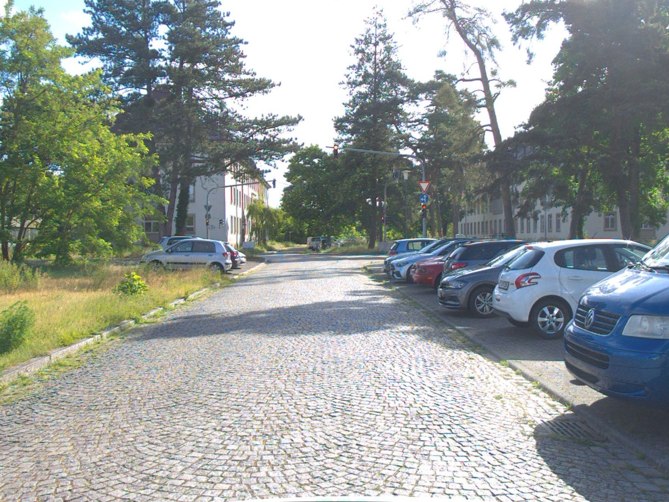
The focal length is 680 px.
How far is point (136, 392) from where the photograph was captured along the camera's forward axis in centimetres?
688

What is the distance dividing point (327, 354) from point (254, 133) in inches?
1642

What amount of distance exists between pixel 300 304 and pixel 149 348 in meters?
6.14

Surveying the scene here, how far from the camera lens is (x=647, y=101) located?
27513mm

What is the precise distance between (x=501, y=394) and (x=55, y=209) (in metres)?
22.1

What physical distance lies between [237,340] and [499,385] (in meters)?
4.26

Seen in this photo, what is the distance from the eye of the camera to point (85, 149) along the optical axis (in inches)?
1052

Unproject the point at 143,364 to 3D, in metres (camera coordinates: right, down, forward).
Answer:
(-2.35, 1.34, 8.32)

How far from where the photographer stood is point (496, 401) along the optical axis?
21.8 ft

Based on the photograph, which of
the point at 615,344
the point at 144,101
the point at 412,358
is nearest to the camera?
the point at 615,344

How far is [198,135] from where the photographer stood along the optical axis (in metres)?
46.5

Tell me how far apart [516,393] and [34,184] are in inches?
873

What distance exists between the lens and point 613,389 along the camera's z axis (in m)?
5.70

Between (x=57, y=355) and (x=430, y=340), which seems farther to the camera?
(x=430, y=340)

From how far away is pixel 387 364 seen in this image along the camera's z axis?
8.17m

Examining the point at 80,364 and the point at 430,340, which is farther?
the point at 430,340

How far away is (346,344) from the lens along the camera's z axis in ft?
32.3

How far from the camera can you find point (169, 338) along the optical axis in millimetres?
10775

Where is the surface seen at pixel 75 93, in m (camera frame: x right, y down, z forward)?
(-9.75, -5.67, 25.40)

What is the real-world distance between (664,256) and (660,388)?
1.95m

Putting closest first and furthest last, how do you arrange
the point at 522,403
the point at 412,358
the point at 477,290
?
the point at 522,403 → the point at 412,358 → the point at 477,290

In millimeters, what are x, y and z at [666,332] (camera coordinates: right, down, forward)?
(2661, 622, 5420)
